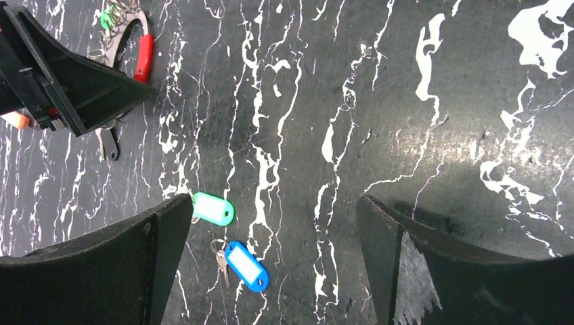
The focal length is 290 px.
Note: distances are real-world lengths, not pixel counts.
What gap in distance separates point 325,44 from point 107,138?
0.995ft

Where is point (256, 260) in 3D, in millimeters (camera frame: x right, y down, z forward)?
(-26, 78, 240)

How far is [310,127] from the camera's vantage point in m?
0.220

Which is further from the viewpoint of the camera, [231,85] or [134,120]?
[134,120]

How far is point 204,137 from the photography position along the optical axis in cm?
27.7

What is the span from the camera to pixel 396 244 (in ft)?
0.314

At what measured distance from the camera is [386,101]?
7.52 inches

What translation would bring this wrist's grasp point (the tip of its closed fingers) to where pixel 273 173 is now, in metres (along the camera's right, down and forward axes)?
(-0.003, -0.011, 0.086)

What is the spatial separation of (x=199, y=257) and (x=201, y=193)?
0.061 meters

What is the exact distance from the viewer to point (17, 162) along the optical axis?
527 mm

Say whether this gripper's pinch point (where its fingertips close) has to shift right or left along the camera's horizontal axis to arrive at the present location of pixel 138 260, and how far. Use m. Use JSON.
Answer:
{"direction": "left", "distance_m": 0.041}

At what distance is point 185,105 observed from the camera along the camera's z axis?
11.55 inches

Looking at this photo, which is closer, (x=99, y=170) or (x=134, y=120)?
(x=134, y=120)

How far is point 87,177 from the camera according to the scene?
0.392m

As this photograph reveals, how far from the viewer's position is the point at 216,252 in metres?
0.263

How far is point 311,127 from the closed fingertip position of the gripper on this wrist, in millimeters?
87

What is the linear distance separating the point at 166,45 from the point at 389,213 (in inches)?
11.87

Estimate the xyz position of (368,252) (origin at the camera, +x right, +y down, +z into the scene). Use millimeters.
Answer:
(35, 38, 128)

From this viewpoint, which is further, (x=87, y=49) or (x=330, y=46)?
(x=87, y=49)

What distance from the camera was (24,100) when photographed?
23.2cm

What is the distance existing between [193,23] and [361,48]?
0.594 feet

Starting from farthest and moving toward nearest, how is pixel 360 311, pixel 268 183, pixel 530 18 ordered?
pixel 268 183
pixel 360 311
pixel 530 18

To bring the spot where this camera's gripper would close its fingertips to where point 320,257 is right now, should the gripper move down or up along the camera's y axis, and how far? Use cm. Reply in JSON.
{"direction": "down", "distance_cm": 4.9}

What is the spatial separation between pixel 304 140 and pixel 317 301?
4.65 inches

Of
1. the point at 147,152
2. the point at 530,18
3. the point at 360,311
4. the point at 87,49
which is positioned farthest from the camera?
the point at 87,49

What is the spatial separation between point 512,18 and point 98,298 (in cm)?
22.1

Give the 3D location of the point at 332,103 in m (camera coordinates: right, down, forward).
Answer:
(0.032, -0.044, 0.211)
